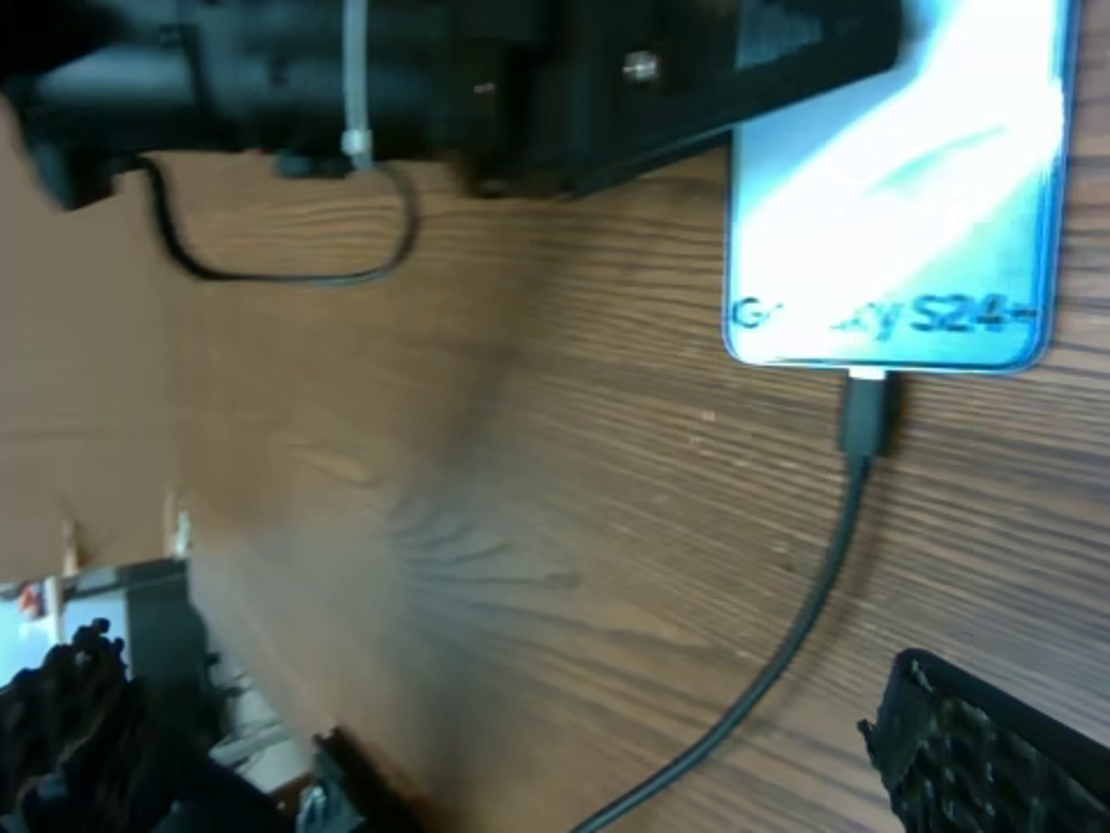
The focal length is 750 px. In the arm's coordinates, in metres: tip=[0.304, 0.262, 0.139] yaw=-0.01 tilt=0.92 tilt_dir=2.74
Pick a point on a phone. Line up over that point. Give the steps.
Phone: pixel (896, 181)
Where the gripper would land: (980, 507)
Error right in the image ~ -0.022 m
Error up in the image ~ 0.083 m
Image right, in the arm's axes = (cos(yaw), sin(yaw)) = (cos(-0.01), sin(-0.01)) = (1.000, -0.010)
Image up, in the arm's axes = (-sin(yaw), cos(yaw)) = (0.010, 1.000)
Move = error right * image right + error up * image up = -0.022 * (1.000, -0.010) + 0.083 * (0.010, 1.000) = (-0.021, 0.083) m
Target = tip + move = (0.304, 0.262) + (-0.021, 0.083) = (0.283, 0.345) m
Length of the move = sqrt((-0.021)**2 + 0.083**2) = 0.086 m
Already lined up (within 0.02 m)? 0.086 >= 0.02, so no
